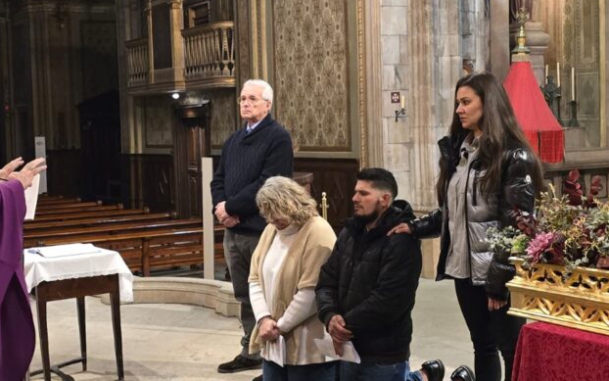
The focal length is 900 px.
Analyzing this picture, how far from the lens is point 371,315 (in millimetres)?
4281

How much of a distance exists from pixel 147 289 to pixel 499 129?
4809 mm

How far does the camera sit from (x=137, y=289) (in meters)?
8.00

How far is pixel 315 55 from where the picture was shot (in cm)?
1107

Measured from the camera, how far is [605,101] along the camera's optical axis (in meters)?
12.2

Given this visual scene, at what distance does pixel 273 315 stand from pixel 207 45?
8924mm

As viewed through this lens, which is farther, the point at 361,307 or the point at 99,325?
the point at 99,325

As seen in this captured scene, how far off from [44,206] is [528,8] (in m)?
7.55

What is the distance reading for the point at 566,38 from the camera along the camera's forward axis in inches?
489

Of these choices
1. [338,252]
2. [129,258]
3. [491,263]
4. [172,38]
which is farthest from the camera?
[172,38]

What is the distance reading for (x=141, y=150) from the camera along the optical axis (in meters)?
16.7

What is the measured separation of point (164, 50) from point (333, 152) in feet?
15.9

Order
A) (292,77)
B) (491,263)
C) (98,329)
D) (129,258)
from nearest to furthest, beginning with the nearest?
(491,263) → (98,329) → (129,258) → (292,77)

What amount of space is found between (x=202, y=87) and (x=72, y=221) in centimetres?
307

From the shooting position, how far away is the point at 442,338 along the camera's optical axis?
6.60 metres

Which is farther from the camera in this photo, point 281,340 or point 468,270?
point 281,340

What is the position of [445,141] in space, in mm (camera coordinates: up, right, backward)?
(227, 643, -4194)

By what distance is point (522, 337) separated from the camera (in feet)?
9.38

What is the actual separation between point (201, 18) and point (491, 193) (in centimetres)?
1115

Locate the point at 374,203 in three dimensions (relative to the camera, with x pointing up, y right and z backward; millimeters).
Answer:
(-59, 329, -4298)

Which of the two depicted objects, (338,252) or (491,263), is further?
(338,252)

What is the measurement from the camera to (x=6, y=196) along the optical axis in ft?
10.8

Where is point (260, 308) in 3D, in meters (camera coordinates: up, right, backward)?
(-0.64, -0.24, -4.88)
